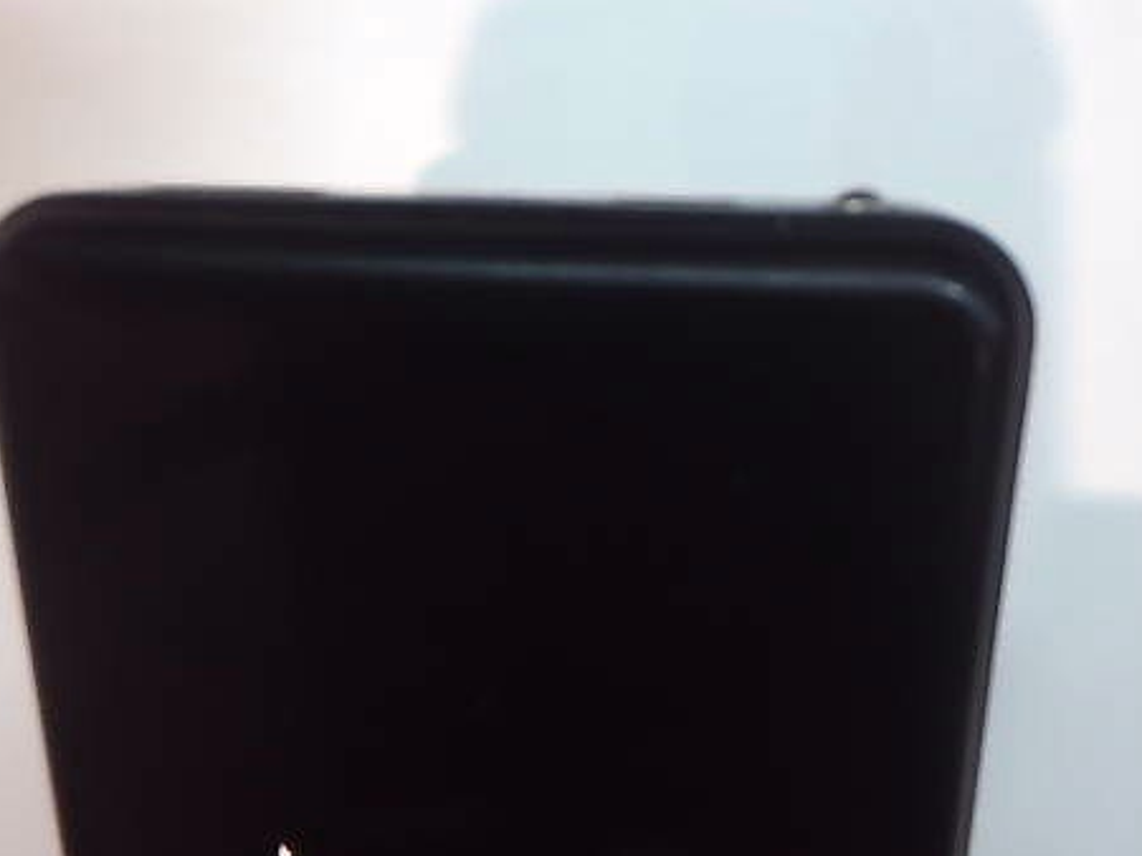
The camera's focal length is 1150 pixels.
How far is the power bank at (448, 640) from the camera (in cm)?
7.8
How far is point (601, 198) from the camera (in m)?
0.17
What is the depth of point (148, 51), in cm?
17.0
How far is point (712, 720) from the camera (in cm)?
7.5
